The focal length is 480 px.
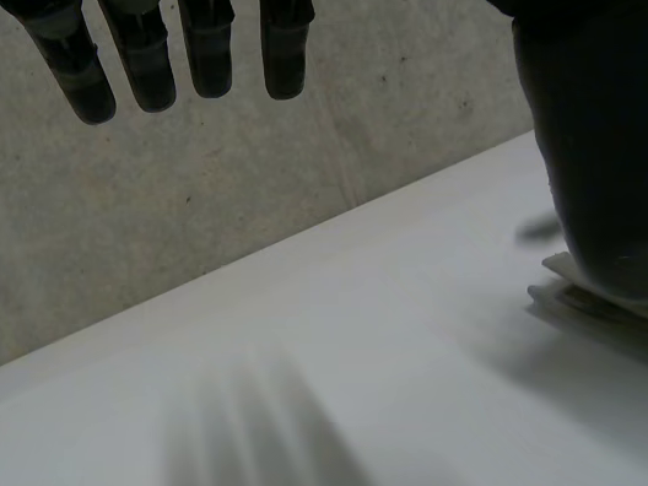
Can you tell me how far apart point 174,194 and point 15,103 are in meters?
0.203

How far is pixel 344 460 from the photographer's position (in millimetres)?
230

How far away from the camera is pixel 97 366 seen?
43.8cm

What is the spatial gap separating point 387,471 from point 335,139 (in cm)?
51.2

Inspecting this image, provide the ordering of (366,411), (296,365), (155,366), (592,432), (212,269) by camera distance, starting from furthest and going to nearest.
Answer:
(212,269) > (155,366) > (296,365) > (366,411) > (592,432)

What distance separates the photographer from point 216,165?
61.7cm

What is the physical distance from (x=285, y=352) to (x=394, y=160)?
428 mm

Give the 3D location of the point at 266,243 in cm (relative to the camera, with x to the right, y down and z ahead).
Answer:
(-7.9, 0.1, 65.9)

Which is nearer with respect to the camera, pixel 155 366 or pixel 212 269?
pixel 155 366

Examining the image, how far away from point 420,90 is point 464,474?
589 millimetres

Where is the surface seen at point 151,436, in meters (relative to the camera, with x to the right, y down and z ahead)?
(-0.110, 0.124, 0.300)

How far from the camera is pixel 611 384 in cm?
22.3

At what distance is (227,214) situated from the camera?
63.4 cm

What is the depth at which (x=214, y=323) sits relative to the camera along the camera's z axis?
1.456 ft

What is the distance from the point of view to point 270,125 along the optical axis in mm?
632

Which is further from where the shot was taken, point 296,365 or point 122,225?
point 122,225

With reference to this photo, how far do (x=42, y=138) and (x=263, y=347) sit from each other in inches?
15.45

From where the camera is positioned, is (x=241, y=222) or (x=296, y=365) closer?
(x=296, y=365)

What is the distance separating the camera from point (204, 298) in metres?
0.533

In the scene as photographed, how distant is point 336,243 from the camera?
0.563 m

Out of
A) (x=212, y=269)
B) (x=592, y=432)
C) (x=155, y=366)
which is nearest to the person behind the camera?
(x=592, y=432)

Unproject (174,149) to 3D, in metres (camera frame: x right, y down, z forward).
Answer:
(-0.187, -0.118, 0.597)

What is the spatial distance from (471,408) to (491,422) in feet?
0.046
